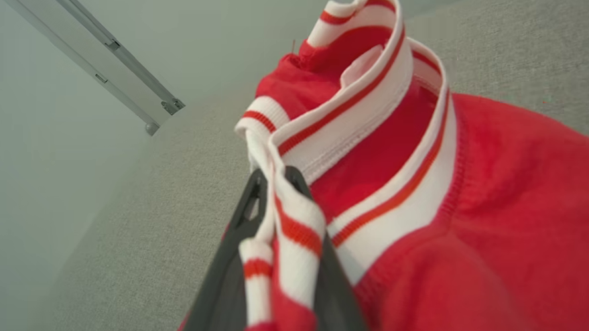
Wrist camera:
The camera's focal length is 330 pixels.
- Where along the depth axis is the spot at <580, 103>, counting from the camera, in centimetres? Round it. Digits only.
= 18
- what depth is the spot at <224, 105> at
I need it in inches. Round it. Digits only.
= 19
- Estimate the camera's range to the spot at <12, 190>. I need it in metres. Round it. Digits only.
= 0.70
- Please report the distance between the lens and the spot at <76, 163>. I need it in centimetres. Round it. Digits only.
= 81
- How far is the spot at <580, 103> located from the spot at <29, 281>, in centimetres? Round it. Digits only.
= 99
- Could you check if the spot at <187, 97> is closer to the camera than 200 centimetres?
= Yes
